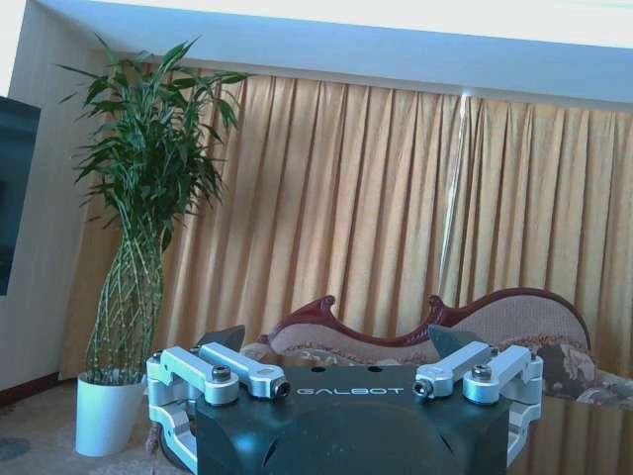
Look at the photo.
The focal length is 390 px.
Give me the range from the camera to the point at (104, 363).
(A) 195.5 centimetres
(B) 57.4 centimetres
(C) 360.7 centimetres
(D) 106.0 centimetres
A
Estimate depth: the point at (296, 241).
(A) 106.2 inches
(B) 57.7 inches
A
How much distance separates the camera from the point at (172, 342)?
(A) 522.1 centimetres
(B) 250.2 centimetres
B
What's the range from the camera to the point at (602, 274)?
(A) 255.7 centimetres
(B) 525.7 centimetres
A
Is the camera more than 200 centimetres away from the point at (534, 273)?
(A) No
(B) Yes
B
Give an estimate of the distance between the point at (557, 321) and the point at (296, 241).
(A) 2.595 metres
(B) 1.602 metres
B
